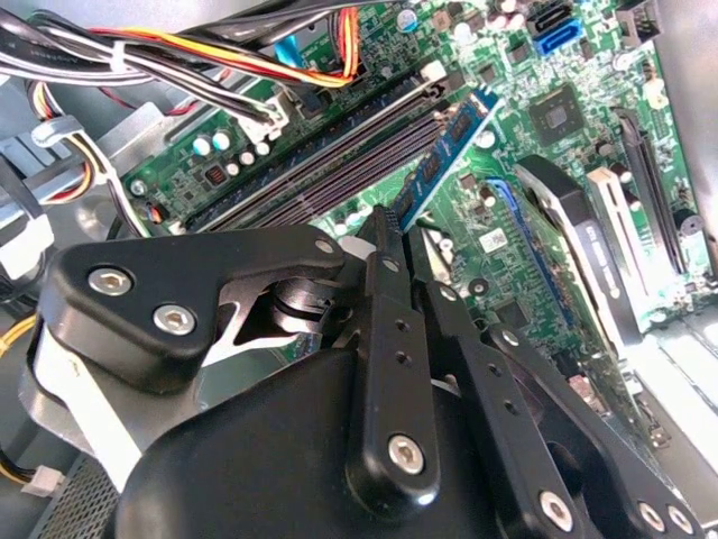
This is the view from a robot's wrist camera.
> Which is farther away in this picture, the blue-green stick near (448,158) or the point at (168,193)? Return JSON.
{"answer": "point at (168,193)"}
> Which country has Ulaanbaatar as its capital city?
Ulaanbaatar is the capital city of Mongolia.
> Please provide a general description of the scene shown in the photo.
A black robotic hand with visible metal screws reaches into an open computer case and grips a narrow blue circuit module near a row of long parallel slots. A green circuit board covered with components lies behind it. Bundles of black, white, yellow and red cables run along the upper left side.
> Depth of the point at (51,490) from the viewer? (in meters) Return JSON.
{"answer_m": 0.216}
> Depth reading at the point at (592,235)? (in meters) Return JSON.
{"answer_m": 0.162}
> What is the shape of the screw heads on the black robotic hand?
The screw heads are round.
